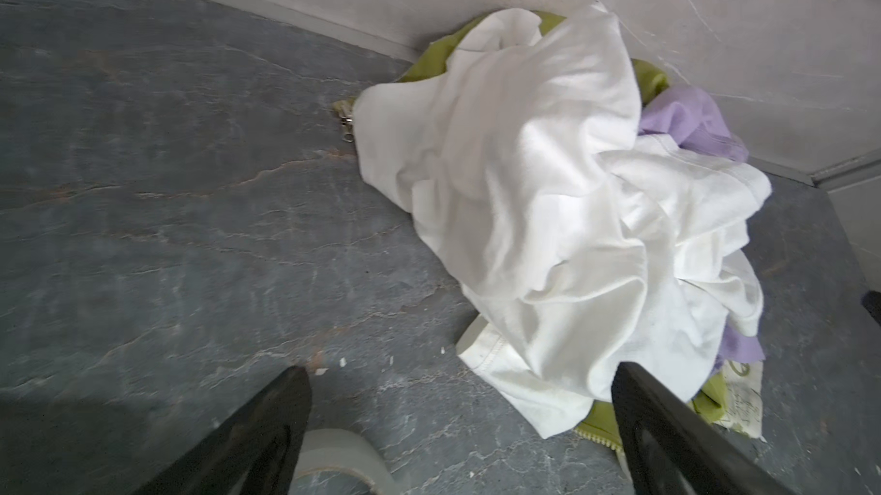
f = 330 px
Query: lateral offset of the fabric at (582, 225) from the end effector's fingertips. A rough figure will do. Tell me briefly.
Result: About 8 centimetres to the right, I think.
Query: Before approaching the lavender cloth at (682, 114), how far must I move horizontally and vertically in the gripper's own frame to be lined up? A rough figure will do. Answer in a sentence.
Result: It's 18 centimetres to the right and 3 centimetres up.
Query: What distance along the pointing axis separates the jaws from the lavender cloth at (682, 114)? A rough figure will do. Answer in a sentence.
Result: That'd be 21 centimetres.
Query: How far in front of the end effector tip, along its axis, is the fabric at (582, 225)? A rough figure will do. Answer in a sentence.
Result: That'd be 12 centimetres.
